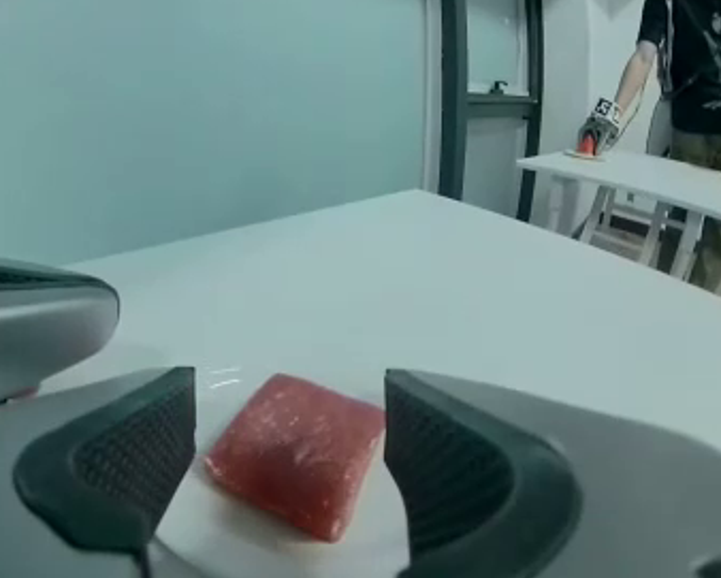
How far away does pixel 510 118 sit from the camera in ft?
5.22

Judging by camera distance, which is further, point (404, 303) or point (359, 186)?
point (359, 186)

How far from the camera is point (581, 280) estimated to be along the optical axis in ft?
1.05

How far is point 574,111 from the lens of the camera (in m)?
1.52

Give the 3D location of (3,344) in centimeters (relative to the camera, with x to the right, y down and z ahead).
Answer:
(-9.9, 2.3, 6.0)

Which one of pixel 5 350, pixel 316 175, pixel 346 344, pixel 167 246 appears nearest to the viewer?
pixel 5 350

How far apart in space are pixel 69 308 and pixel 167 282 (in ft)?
0.71

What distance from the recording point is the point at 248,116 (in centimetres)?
68.4

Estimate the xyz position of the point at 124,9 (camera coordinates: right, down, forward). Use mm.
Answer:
(-453, -551, 376)

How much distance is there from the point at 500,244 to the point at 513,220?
0.275 feet

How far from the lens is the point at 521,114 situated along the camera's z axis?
162.5 centimetres

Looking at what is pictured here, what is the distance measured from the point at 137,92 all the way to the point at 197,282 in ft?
1.76

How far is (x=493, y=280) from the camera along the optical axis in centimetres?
32.3

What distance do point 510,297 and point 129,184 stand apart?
2.408 ft

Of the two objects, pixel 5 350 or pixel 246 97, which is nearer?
pixel 5 350

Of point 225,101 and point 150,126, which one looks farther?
point 225,101

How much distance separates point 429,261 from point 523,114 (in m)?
1.82

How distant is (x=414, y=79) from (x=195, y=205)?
878mm

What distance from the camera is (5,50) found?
0.26m

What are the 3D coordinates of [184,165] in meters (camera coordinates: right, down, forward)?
(-0.404, -0.280, 0.634)

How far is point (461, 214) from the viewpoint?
46.1cm

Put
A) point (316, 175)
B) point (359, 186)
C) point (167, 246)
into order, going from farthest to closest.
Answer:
1. point (359, 186)
2. point (316, 175)
3. point (167, 246)

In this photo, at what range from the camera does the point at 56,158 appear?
43.2cm
